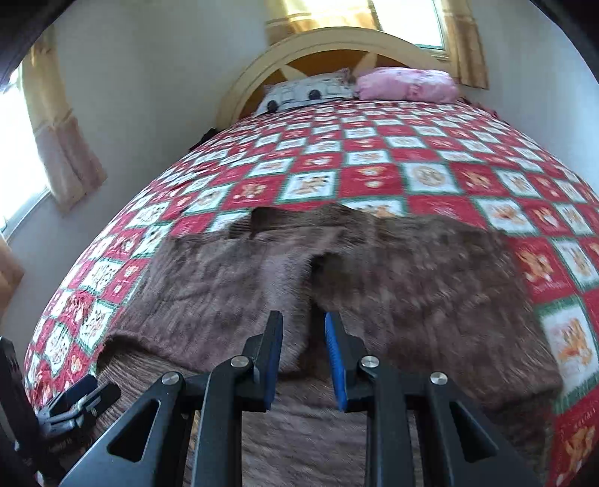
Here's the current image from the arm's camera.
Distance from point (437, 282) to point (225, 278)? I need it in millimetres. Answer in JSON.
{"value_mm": 194}

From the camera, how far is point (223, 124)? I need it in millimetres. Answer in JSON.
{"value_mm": 1550}

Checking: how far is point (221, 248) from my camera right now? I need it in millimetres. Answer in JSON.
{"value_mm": 253}

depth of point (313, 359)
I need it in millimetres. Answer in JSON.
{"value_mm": 145}

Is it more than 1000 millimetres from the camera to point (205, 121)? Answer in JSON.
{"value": true}

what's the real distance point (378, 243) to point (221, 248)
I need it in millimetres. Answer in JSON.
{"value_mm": 170}

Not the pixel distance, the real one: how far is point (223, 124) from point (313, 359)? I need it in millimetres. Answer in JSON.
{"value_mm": 1912}

